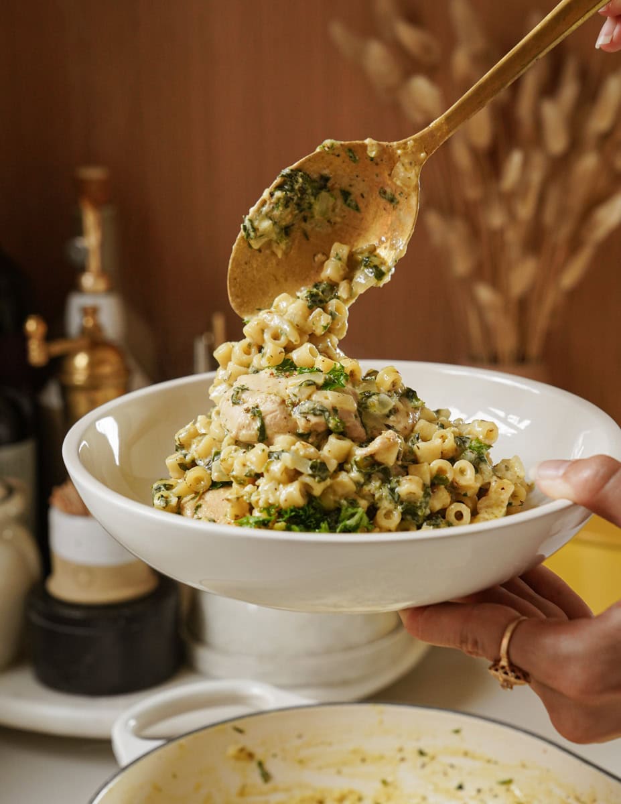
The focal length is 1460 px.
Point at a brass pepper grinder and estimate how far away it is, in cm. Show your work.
Location: (80, 364)
Edges: (39, 316), (111, 398)
Span in pixels = √((111 − 39)² + (398 − 316)²) = 109 px
Real span ≈ 6.6 cm
Distance = focal length × real span ÷ span in pixels = 1460 × 6.6 ÷ 109 = 88.4 cm
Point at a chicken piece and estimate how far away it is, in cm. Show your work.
Location: (279, 415)
Edges: (220, 405), (359, 417)
Span in pixels = √((359 − 220)² + (417 − 405)²) = 140 px
Real span ≈ 4.9 cm
Distance = focal length × real span ÷ span in pixels = 1460 × 4.9 ÷ 140 = 51.1 cm
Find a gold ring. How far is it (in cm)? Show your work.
Location: (505, 664)
Edges: (508, 689), (510, 622)
Span in pixels = √((510 − 508)² + (689 − 622)²) = 67 px
Real span ≈ 2.4 cm
Distance = focal length × real span ÷ span in pixels = 1460 × 2.4 ÷ 67 = 52.3 cm
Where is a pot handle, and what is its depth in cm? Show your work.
Location: (189, 703)
Edges: (112, 731), (315, 701)
Span in pixels = √((315 − 112)² + (731 − 701)²) = 205 px
Real span ≈ 9.5 cm
Distance = focal length × real span ÷ span in pixels = 1460 × 9.5 ÷ 205 = 67.7 cm
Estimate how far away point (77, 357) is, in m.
0.882
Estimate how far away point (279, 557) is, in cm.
44.3
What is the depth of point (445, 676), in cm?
84.6
